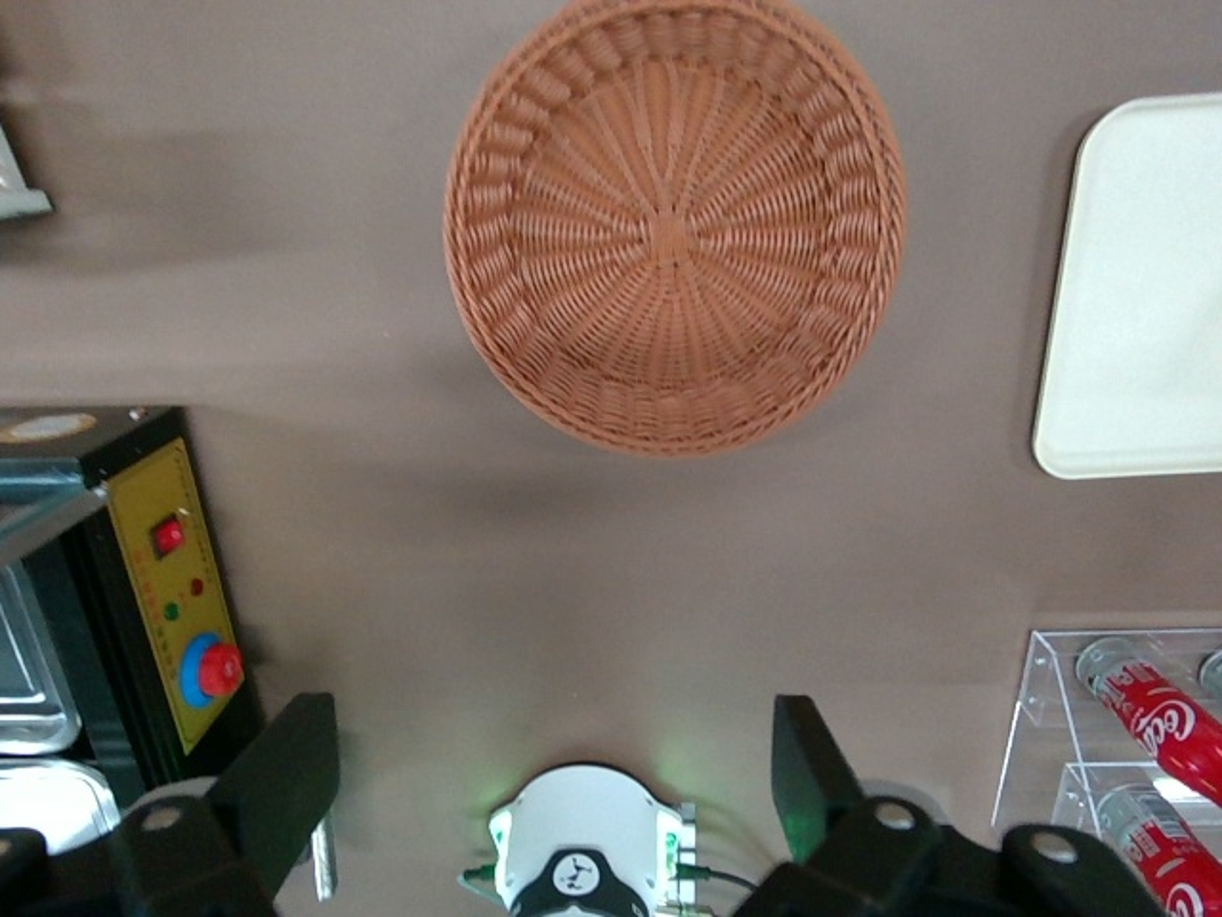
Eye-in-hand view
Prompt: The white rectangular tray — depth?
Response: It's roughly 55.2 centimeters from the lens.

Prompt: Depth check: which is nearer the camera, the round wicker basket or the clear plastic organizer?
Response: Pretty sure it's the round wicker basket.

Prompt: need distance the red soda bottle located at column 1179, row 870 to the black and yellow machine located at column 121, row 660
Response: That's roughly 77.8 centimeters.

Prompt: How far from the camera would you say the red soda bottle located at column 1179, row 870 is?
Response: About 54.4 centimeters from the camera.

